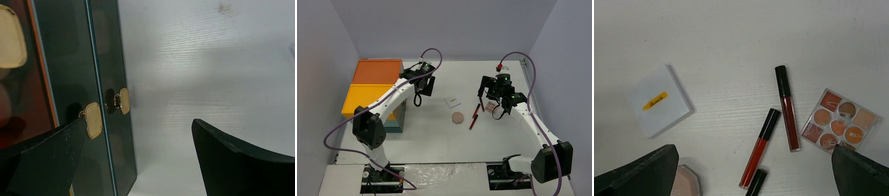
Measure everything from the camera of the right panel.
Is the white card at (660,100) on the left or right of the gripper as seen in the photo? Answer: left
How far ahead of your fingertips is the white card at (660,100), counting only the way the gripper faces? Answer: 15.6 centimetres
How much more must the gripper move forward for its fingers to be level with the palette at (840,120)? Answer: 10.6 centimetres
